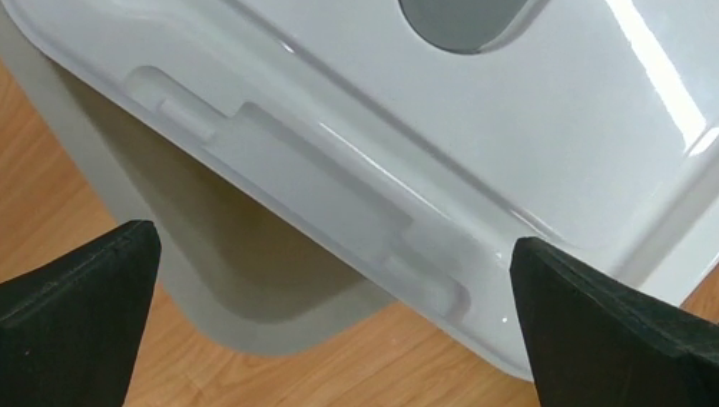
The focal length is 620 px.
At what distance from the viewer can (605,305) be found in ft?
0.332

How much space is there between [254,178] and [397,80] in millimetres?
44

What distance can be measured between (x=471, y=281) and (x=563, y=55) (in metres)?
0.066

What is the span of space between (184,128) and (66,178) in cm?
19.7

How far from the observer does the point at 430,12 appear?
15.6 cm

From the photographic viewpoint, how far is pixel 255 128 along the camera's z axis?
15.6cm

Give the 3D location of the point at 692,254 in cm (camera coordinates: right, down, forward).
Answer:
(9.1, 1.4, 17.2)

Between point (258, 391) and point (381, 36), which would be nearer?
point (381, 36)

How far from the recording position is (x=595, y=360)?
104 millimetres

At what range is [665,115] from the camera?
0.555 feet

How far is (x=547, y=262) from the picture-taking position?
12.7 cm

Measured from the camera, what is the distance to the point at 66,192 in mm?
320

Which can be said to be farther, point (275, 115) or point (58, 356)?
point (275, 115)

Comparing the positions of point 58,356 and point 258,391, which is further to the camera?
point 258,391

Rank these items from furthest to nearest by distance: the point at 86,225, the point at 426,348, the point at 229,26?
the point at 426,348 > the point at 86,225 > the point at 229,26

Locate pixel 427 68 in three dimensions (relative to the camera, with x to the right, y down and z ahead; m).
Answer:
(0.017, -0.035, 0.159)

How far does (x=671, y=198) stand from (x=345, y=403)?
9.59 inches

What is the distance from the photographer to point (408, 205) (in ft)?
0.535

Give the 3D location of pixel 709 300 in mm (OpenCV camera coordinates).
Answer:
(199, 54, 361)

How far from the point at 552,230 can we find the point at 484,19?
0.197ft

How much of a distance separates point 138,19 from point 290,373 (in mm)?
254

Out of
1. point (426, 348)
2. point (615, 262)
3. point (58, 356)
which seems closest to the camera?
point (58, 356)

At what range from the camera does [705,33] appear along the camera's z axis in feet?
0.539
